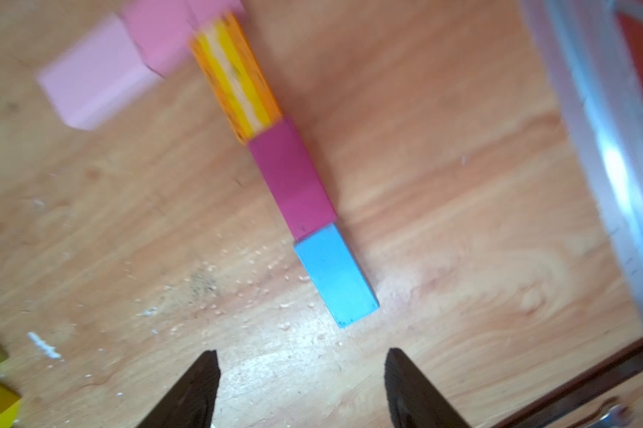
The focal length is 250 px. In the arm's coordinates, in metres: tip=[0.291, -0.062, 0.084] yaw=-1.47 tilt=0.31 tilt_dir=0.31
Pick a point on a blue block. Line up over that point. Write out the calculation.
Blue block: at (326, 258)
Where the gripper would land: (312, 283)
Offset right in the picture ≈ 0.009 m
Offset up in the picture ≈ 0.021 m
Picture right, in the arm's axes = (cos(yaw), sin(yaw)) = (cos(-1.47), sin(-1.47)) = (0.101, -0.995)
Picture up, in the arm's axes = (-sin(yaw), cos(yaw)) = (0.995, 0.101)
Move = offset right * picture right + offset up * picture up = 0.009 * (0.101, -0.995) + 0.021 * (0.995, 0.101) = (0.022, -0.007) m
Target = tip + move = (0.291, -0.062) + (0.022, -0.007) = (0.313, -0.069) m
Length of the move = sqrt(0.022^2 + (-0.007)^2) = 0.023 m
Already lined up (within 0.02 m)? 0.023 >= 0.02, so no
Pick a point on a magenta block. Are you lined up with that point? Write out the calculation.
Magenta block: at (276, 147)
Where the gripper would land: (312, 283)
Offset right in the picture ≈ -0.020 m
Offset up in the picture ≈ 0.080 m
Picture right, in the arm's axes = (cos(yaw), sin(yaw)) = (cos(-1.47), sin(-1.47)) = (0.101, -0.995)
Picture up, in the arm's axes = (-sin(yaw), cos(yaw)) = (0.995, 0.101)
Move = offset right * picture right + offset up * picture up = -0.020 * (0.101, -0.995) + 0.080 * (0.995, 0.101) = (0.078, 0.028) m
Target = tip + move = (0.291, -0.062) + (0.078, 0.028) = (0.369, -0.034) m
Length of the move = sqrt(0.078^2 + 0.028^2) = 0.083 m
Lined up (within 0.02 m)? 0.083 >= 0.02, so no
